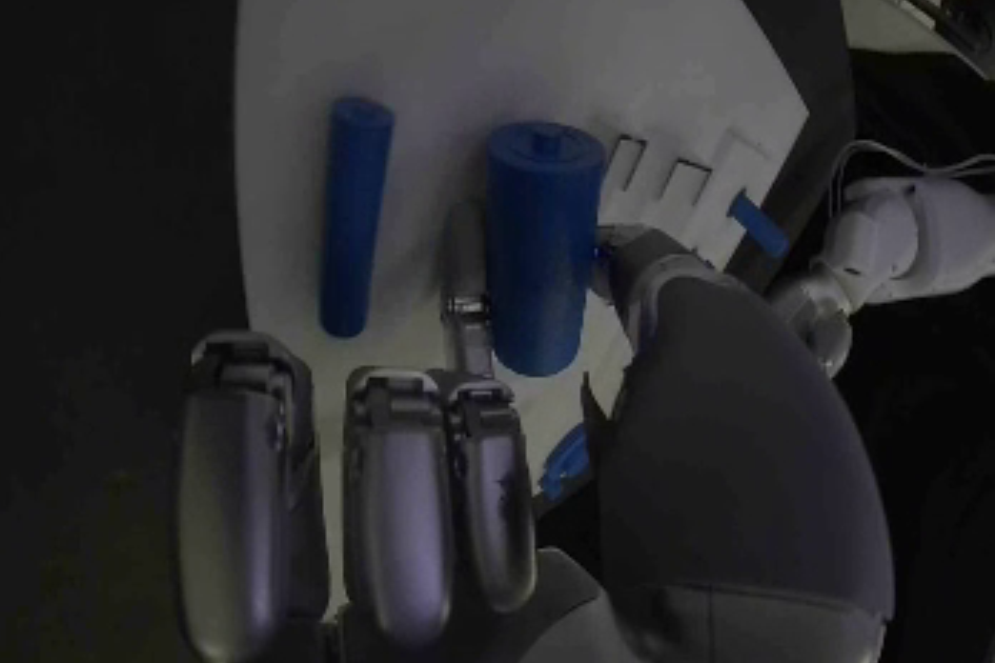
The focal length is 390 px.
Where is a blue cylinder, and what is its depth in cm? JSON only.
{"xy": [358, 132], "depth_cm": 7.1}
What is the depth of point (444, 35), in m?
0.084
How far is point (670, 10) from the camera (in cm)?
12.3
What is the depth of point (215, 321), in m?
0.085
